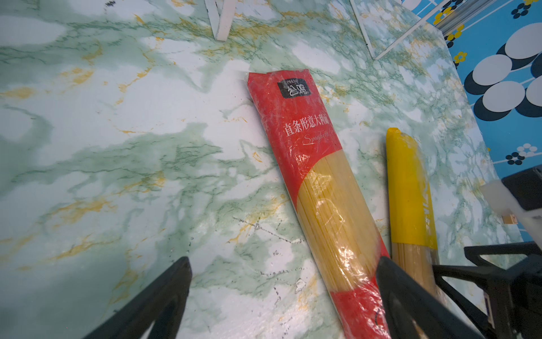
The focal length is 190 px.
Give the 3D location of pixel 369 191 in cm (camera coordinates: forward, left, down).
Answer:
(25.3, -11.5, 4.2)

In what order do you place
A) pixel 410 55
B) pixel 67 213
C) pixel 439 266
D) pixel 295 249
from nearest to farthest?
pixel 67 213 → pixel 295 249 → pixel 439 266 → pixel 410 55

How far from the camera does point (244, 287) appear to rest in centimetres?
15.5

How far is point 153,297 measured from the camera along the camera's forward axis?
0.069m

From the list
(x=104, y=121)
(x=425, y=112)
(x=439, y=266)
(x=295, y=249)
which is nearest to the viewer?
(x=104, y=121)

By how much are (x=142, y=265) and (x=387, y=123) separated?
0.348 m

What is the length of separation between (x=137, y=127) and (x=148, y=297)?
12.6 cm

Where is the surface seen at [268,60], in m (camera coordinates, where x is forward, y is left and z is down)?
(0.230, 0.019, -0.109)

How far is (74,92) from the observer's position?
13.7 centimetres

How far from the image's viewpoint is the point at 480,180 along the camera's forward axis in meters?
0.432

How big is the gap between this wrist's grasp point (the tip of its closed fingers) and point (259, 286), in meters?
0.086

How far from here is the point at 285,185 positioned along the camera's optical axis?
18.7 cm

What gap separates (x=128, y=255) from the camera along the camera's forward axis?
5.02 inches

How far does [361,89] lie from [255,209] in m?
0.247

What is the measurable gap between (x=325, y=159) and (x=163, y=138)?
0.473 ft

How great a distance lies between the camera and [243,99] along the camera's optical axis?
200 millimetres

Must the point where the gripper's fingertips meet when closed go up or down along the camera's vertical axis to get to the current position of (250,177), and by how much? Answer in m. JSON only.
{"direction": "up", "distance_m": 0.033}

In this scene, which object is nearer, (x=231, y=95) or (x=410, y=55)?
(x=231, y=95)

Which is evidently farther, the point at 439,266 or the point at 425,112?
the point at 425,112

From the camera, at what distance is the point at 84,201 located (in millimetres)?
125

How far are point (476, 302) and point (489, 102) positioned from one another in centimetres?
52.4

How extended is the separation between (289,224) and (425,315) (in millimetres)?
132

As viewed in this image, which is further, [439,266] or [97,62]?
[439,266]

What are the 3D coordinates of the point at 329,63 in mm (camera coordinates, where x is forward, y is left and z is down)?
(284, -68, -130)

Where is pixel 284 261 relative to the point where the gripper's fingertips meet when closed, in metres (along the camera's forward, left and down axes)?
(0.082, -0.003, 0.040)

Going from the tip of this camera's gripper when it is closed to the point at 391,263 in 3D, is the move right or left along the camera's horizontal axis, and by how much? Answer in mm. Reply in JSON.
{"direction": "right", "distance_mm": 50}

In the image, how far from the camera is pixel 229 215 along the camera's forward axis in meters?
0.164
